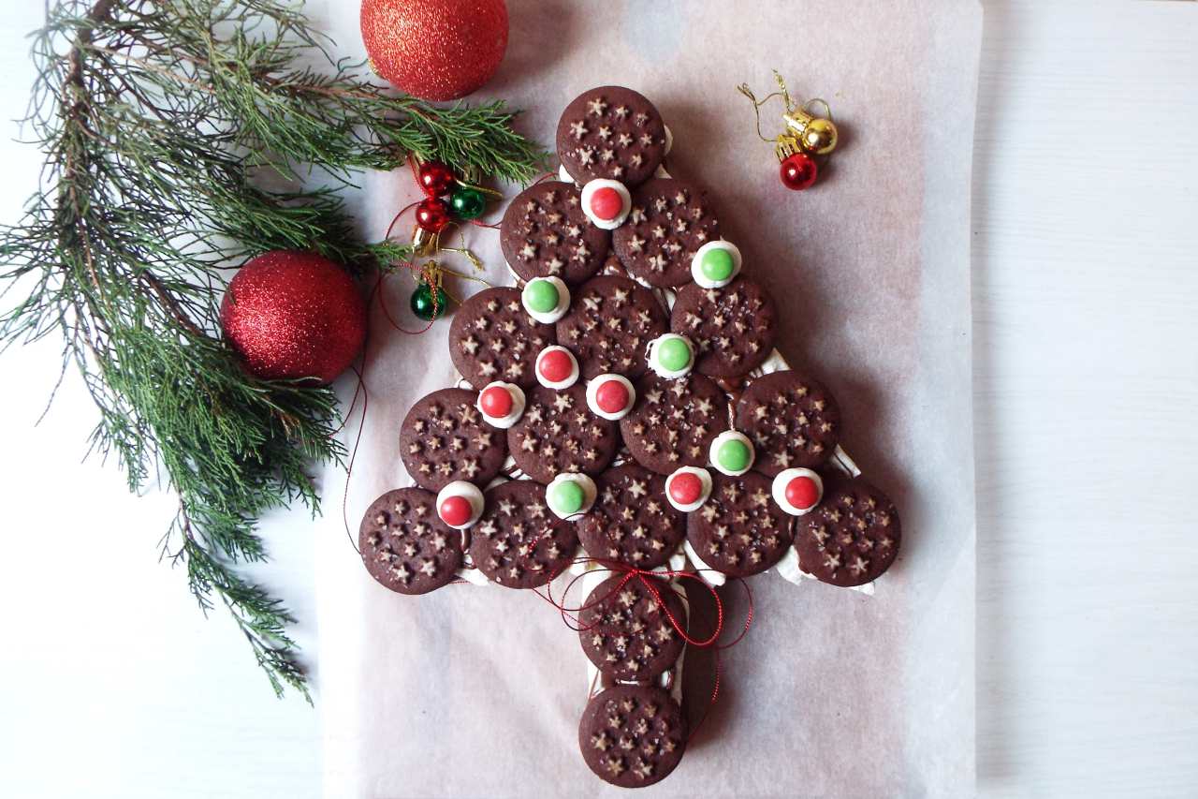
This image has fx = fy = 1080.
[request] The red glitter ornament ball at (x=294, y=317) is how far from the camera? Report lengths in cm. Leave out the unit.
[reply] 42.5
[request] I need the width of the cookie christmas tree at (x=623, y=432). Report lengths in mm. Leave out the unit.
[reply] 177
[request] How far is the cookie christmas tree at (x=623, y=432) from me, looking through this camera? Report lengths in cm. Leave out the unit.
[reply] 43.6
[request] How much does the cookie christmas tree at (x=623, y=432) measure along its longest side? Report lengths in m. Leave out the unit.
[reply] 0.280
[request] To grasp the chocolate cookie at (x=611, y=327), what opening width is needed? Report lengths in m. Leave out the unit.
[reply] 0.041
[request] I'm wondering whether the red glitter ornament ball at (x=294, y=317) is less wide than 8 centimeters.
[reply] yes
